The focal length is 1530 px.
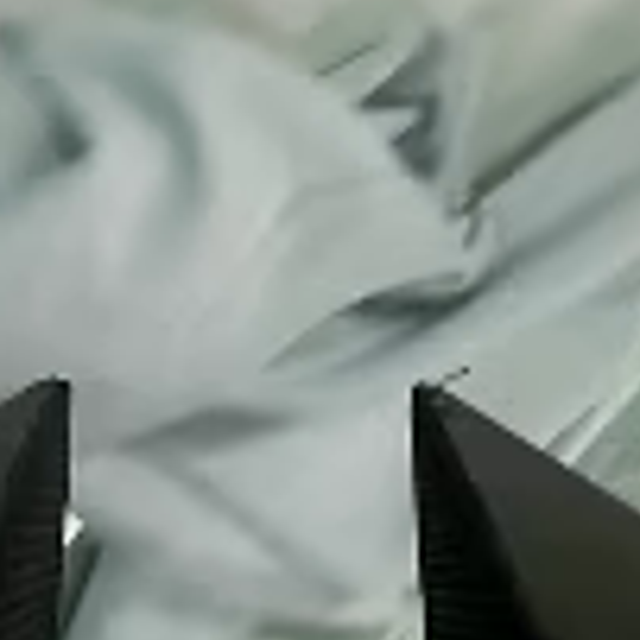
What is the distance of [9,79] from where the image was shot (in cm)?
32.3

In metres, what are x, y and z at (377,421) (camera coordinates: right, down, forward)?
(0.019, 0.033, 0.503)

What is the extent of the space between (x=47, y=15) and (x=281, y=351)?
0.493 ft

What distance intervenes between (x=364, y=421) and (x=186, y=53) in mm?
172

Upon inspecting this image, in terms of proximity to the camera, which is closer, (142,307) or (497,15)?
(142,307)

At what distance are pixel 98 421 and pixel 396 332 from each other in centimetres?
13.2

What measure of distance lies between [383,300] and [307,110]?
88 mm

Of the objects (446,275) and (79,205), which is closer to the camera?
(79,205)

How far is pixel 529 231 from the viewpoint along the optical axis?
0.538m

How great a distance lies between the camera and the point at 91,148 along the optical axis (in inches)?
13.82

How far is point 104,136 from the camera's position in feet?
1.155

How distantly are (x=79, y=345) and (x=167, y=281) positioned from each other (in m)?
0.031

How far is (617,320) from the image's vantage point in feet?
2.046

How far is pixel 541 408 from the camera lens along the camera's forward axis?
0.596 meters

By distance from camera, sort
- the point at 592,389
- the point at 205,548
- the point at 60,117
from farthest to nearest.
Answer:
1. the point at 592,389
2. the point at 205,548
3. the point at 60,117

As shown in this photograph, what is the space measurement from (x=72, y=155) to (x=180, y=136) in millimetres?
36

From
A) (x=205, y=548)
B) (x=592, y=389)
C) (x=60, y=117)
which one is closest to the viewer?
(x=60, y=117)

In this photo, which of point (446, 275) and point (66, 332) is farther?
point (446, 275)

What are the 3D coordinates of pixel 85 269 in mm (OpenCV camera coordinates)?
(-56, -12, 365)

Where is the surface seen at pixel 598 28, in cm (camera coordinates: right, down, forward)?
(9.6, -10.0, 52.0)

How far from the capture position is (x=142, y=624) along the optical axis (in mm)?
441

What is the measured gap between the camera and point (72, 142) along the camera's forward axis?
345 mm

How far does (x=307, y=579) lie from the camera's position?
0.508 metres
